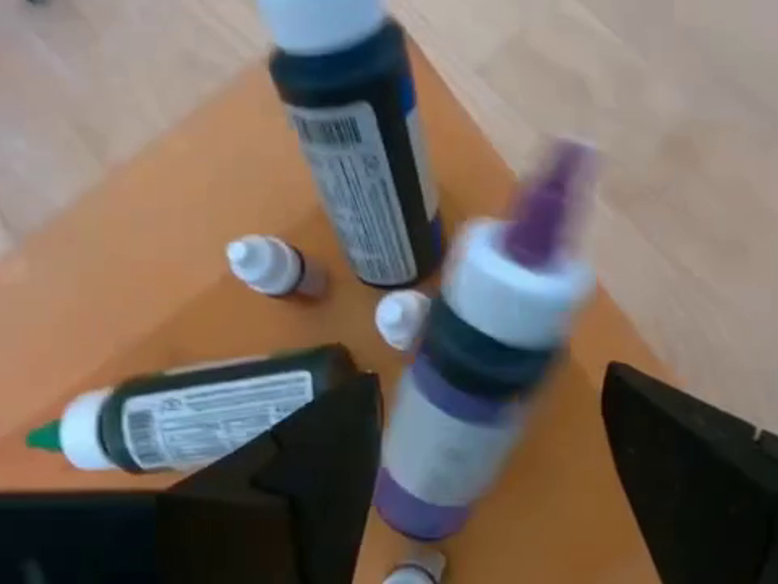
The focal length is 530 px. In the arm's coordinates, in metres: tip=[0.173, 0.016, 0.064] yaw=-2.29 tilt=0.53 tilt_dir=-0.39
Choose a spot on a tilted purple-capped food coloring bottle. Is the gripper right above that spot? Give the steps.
Tilted purple-capped food coloring bottle: pixel (465, 390)
Where the gripper would land: (496, 382)
Offset right in the picture ≈ -0.006 m
Offset up in the picture ≈ -0.002 m
Picture right, in the arm's axes = (cos(yaw), sin(yaw)) = (cos(-2.29), sin(-2.29)) = (-0.659, -0.752)
Picture up, in the arm's axes = (-sin(yaw), cos(yaw)) = (0.752, -0.659)
Move = offset right × picture right + offset up × picture up = -0.006 × (-0.659, -0.752) + (-0.002) × (0.752, -0.659) = (0.002, 0.006) m
New position = tip + move = (0.173, 0.016) + (0.002, 0.006) = (0.175, 0.022) m
Length of the move = √(0.002² + 0.006²) = 0.006 m
Lined up (within 0.02 m)? 0.006 < 0.02, so yes
